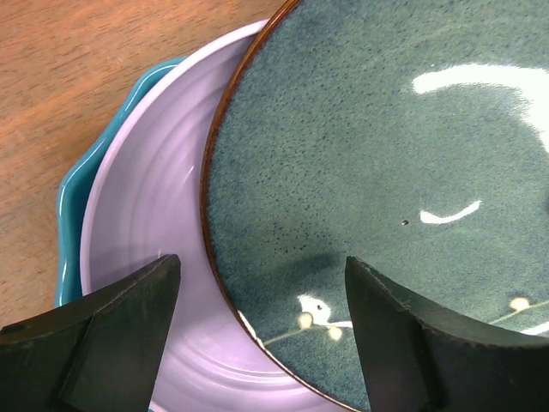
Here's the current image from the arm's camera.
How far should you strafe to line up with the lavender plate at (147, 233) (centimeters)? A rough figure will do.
Just about 5 cm left.

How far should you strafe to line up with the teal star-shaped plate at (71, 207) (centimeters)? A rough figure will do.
Just about 7 cm left.

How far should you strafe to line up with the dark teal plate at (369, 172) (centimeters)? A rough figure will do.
Just about 5 cm right.

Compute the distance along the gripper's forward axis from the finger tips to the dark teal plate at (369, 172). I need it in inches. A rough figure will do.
1 in ahead.

